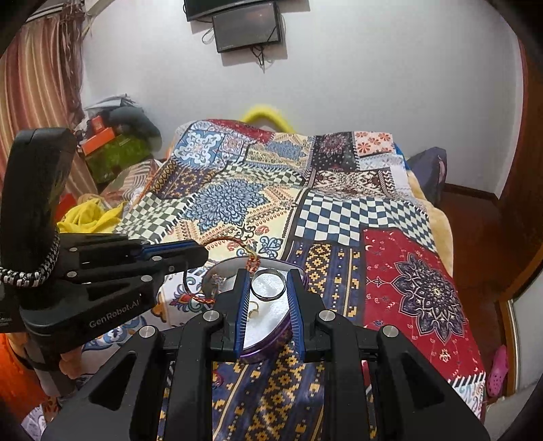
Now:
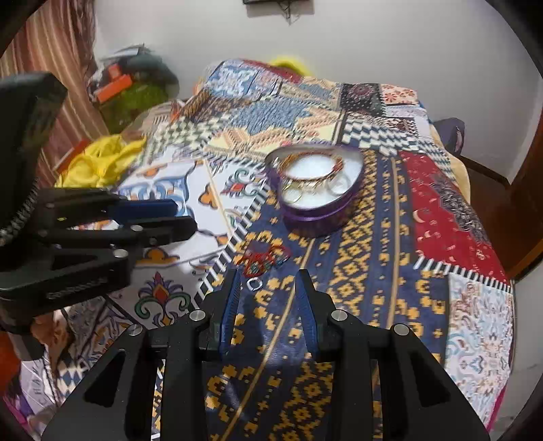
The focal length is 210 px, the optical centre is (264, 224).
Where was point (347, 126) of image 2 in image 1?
[303, 212]
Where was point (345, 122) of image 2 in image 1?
[302, 206]
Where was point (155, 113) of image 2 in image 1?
[135, 172]
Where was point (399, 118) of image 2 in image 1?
[374, 170]
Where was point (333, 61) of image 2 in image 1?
[308, 107]
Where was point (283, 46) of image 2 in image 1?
[258, 96]
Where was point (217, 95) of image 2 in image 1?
[184, 164]
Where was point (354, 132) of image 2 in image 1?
[310, 219]
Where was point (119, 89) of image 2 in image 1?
[102, 142]
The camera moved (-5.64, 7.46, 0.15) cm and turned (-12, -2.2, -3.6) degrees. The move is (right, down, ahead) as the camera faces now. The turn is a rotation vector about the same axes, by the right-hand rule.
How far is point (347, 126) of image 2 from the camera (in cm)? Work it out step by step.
Match in image 1: (303, 212)
Lens distortion: too large to triangulate
Depth ≈ 26.6 cm
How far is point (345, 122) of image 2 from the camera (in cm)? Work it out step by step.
Match in image 1: (302, 206)
Lens distortion: too large to triangulate
Depth ≈ 27.3 cm
